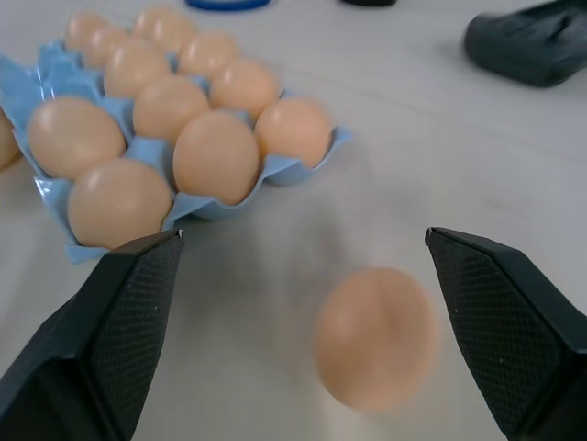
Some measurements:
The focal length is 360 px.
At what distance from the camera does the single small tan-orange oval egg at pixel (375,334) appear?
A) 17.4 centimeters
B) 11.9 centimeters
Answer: B) 11.9 centimeters
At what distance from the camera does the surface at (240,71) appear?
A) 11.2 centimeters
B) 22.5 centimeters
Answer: B) 22.5 centimeters
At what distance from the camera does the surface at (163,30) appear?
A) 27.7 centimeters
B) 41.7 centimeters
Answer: A) 27.7 centimeters
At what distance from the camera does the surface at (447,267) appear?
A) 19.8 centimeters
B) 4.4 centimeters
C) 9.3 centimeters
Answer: C) 9.3 centimeters
